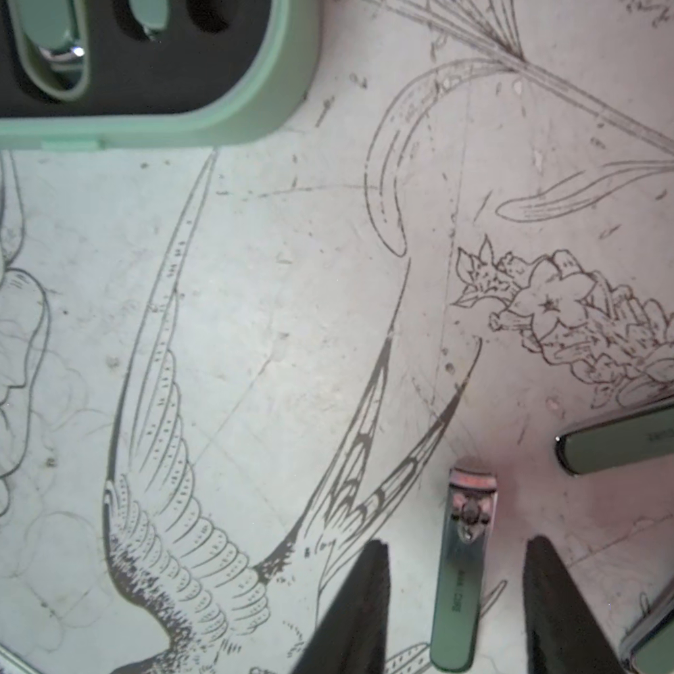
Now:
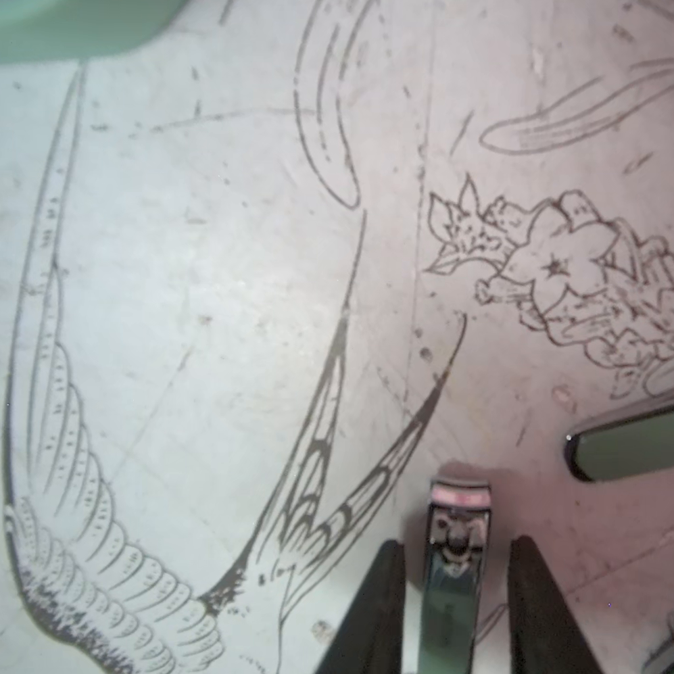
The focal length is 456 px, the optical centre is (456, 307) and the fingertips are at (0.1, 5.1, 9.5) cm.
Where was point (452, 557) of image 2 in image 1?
[465, 528]
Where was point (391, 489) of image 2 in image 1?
[417, 477]
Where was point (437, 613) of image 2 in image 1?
[451, 578]
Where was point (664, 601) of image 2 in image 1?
[636, 582]
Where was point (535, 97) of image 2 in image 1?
[535, 183]
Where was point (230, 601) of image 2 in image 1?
[279, 570]
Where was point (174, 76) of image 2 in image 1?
[280, 160]
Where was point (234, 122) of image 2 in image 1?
[319, 193]
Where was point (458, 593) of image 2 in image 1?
[469, 561]
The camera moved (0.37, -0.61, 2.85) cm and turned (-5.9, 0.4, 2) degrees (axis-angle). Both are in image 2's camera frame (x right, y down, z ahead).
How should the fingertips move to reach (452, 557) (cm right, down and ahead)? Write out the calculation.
Same point in image 1: (465, 528)
Lens distortion: small
Without the rotation = (465, 528) rotated by (5.9, -0.4, -2) degrees = (468, 472)
Parallax in y = 472 - 557 = -85 px
Pixels from centre = 472 - 307 = 165 px
Depth = (focal length * move down - pixels from centre * move ahead) / parallax = (456 * (-0.61) - 165 * 2.85) / (-85) = (-278.16 - 470.25) / (-85) = -748.41 / (-85) = 8.8 cm
Right of the camera: about -0.1 cm
Down from the camera: about 4.5 cm
From the fingertips = (right, down, depth) - fingertips = (-0.1, 4.5, 8.8) - (0.1, 5.1, 9.5) = (-0.2, -0.6, -0.7) cm
Would closing now pinch that exact spot? yes
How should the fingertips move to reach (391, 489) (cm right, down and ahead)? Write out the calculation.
Same point in image 1: (417, 477)
Lens distortion: small
Without the rotation = (417, 477) rotated by (5.9, -0.4, -2) degrees = (420, 427)
Parallax in y = 427 - 489 = -62 px
Pixels from centre = 427 - 307 = 120 px
Depth = (focal length * move down - pixels from centre * move ahead) / parallax = (456 * (-0.61) - 120 * 2.85) / (-62) = (-278.16 - 342) / (-62) = -620.16 / (-62) = 10.0 cm
Right of the camera: about -1.4 cm
Down from the camera: about 3.7 cm
From the fingertips = (right, down, depth) - fingertips = (-1.4, 3.7, 10.0) - (0.1, 5.1, 9.5) = (-1.5, -1.4, 0.5) cm
Would closing now pinch that exact spot? maybe
